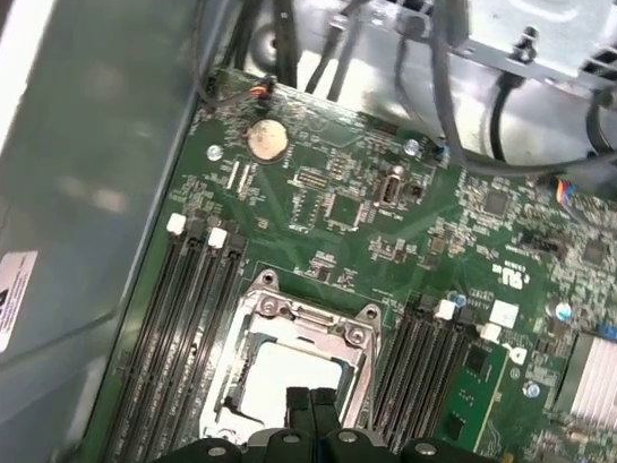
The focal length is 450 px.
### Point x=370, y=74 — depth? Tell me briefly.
Point x=370, y=74 has a depth from the camera of 24.7cm.

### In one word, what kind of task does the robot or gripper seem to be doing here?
Assembly

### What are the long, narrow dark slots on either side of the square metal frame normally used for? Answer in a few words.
Holding memory modules

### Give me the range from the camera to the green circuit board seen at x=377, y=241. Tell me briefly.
The range from the camera to the green circuit board seen at x=377, y=241 is 23.3cm.

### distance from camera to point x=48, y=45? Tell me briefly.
Point x=48, y=45 appears at a camera distance of 8.2cm.

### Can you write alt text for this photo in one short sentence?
A black gripper reaches over a computer motherboard inside a metal case.

